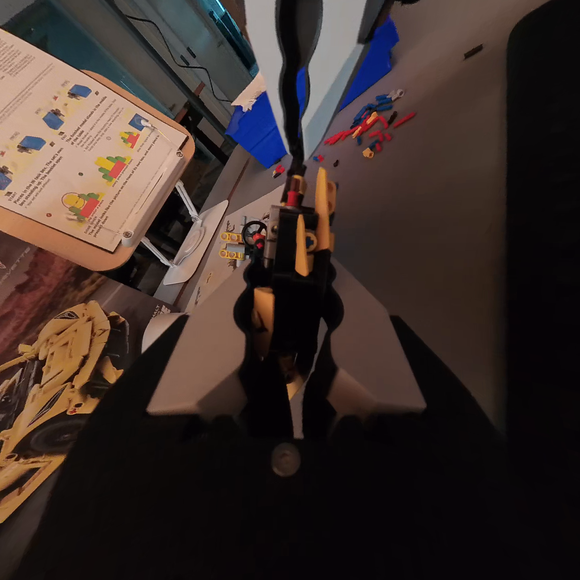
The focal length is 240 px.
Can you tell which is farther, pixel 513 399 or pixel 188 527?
pixel 513 399

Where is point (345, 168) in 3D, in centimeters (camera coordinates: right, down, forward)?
(7.5, -16.4, 32.8)

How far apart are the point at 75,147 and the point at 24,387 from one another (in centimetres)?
38.3

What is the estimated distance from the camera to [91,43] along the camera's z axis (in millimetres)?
3260

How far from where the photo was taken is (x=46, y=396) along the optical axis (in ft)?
1.04

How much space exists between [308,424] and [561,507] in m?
0.14

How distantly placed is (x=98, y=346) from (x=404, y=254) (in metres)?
0.43

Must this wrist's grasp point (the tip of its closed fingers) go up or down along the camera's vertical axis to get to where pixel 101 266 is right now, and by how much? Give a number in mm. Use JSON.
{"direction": "up", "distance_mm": 25}

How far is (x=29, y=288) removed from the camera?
1.053ft

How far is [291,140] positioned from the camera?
158mm

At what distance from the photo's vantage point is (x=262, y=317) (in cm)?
9.8

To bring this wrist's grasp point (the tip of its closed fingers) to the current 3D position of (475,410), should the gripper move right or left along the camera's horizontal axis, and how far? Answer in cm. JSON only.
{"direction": "right", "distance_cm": 4.8}

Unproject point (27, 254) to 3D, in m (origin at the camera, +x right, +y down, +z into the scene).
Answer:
(-0.351, -0.048, 0.325)

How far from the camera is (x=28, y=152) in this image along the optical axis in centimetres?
38.7

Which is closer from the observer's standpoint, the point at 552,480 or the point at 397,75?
the point at 552,480

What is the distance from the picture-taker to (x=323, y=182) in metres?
0.10

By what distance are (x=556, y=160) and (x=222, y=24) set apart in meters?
6.47

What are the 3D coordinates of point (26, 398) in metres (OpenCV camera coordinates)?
(-0.329, 0.136, 0.304)

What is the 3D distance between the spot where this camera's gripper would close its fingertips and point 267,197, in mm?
330

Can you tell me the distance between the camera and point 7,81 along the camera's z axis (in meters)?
0.40

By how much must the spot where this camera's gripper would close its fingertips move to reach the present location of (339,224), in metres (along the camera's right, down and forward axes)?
(0.057, -0.061, 0.129)

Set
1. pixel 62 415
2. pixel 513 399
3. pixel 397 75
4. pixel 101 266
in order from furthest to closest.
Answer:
pixel 101 266 → pixel 397 75 → pixel 62 415 → pixel 513 399

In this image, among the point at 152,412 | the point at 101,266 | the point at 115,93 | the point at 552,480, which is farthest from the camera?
the point at 115,93

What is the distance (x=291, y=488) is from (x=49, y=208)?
0.54 meters

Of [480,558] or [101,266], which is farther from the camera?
[101,266]

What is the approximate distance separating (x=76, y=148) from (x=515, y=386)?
0.63 metres

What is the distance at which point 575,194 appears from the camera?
13.4cm
